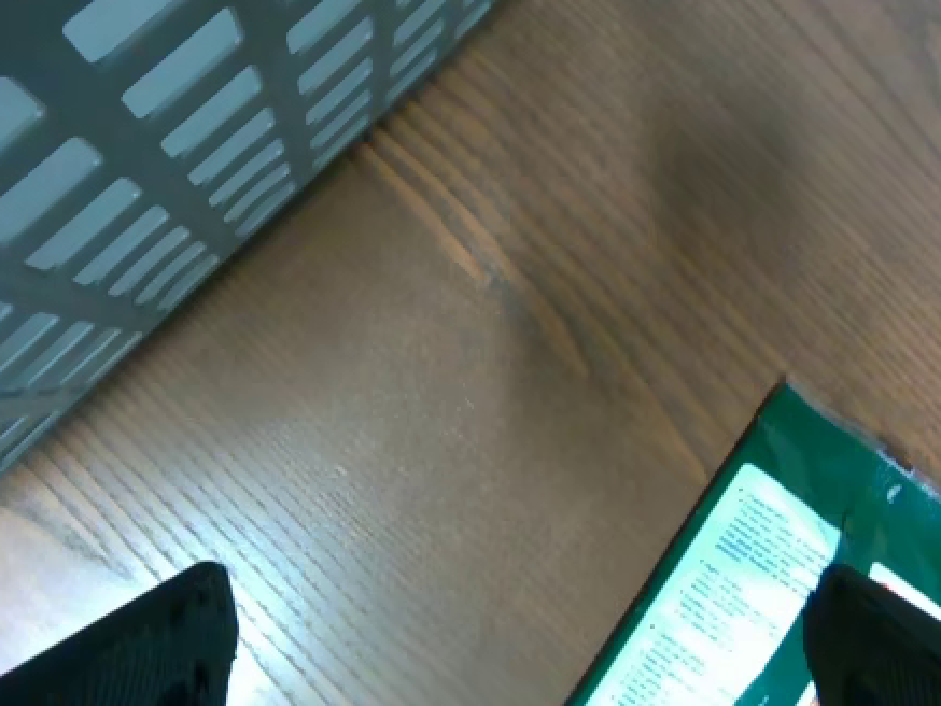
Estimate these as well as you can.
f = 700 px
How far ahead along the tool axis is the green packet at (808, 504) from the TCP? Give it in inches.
It's 6.8 in.
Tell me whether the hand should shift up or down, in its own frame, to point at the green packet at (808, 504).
For pointing at the green packet at (808, 504), the required vertical shift in the gripper frame is down.
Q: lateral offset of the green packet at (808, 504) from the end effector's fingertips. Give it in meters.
For the green packet at (808, 504): 0.126 m to the right.
